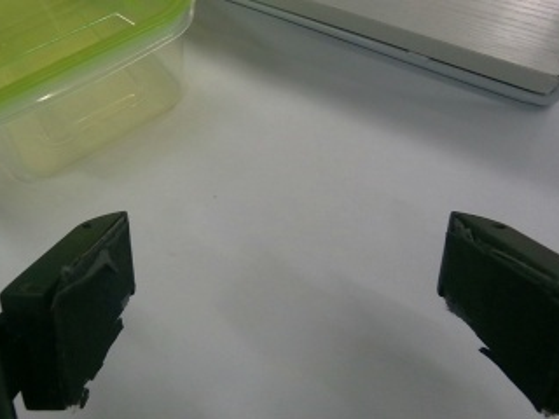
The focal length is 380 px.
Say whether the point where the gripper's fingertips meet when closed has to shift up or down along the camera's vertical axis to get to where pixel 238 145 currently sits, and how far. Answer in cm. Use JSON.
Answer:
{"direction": "up", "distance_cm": 3.4}

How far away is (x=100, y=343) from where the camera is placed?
0.07 meters

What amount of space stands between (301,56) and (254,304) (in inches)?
4.99

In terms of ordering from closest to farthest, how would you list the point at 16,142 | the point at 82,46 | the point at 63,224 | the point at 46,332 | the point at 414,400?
the point at 46,332 → the point at 414,400 → the point at 63,224 → the point at 16,142 → the point at 82,46

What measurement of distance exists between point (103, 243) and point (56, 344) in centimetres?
2.4

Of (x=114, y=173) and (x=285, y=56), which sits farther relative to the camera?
(x=285, y=56)

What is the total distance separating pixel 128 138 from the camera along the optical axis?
0.549 feet

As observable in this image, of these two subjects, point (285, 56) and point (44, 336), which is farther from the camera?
point (285, 56)

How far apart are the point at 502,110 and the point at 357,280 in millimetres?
104

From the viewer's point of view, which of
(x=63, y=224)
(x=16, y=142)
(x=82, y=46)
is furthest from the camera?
(x=82, y=46)

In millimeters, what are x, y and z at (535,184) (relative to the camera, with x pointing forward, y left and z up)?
(152, -98, 10)

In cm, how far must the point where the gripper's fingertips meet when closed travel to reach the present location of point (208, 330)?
4.4

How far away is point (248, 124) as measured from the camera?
170 millimetres

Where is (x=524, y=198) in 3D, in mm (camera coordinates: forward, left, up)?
(150, -92, 4)

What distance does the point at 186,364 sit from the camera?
0.394 feet

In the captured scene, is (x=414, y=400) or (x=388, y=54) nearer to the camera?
(x=414, y=400)

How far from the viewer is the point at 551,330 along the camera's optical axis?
0.07 meters

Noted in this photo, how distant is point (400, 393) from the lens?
0.12m

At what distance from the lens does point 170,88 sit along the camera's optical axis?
7.20 inches

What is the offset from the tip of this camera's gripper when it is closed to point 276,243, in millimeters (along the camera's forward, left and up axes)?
(28, 2, -6)

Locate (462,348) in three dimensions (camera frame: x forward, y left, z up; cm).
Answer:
(12.3, -5.7, -4.4)

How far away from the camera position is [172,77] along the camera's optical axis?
0.19 meters

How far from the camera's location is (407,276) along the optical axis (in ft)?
0.44

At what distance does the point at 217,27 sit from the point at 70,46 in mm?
83

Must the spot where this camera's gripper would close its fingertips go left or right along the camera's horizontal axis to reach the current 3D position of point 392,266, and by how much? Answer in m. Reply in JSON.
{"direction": "right", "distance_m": 0.039}

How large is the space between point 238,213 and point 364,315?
0.06m
